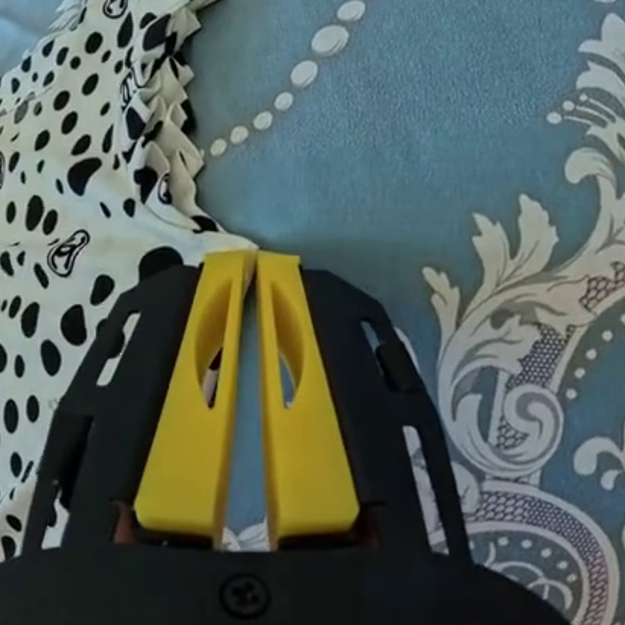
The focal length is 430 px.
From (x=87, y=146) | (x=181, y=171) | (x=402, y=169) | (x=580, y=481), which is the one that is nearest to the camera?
(x=580, y=481)

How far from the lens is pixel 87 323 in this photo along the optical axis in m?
0.244

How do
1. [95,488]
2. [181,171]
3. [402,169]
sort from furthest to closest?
[181,171] → [402,169] → [95,488]

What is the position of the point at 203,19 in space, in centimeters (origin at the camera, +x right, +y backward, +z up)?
(-6.7, -23.6, 19.6)

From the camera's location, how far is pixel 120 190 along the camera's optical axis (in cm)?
23.5

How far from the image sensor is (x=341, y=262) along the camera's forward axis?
182 millimetres

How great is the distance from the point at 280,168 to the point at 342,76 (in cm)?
5.5

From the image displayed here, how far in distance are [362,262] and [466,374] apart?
2.41 inches

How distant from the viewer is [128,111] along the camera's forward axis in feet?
0.747

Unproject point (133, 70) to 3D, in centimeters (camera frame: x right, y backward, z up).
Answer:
(-11.1, -22.7, 15.4)

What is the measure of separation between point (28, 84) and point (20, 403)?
12.61 inches

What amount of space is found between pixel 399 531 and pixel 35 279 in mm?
312

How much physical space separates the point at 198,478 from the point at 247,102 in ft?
0.673

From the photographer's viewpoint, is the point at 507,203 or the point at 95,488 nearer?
the point at 95,488

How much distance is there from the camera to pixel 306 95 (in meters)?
0.197

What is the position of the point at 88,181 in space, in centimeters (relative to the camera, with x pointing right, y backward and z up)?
(-15.0, -25.4, 8.8)

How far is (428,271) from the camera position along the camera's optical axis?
0.544ft

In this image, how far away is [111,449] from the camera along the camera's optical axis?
66mm

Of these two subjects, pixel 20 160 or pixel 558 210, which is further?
pixel 20 160

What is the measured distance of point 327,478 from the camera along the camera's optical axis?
0.070 meters

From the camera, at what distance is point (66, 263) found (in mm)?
260

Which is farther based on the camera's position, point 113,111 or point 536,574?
point 113,111

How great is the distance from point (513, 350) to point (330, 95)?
0.461 ft
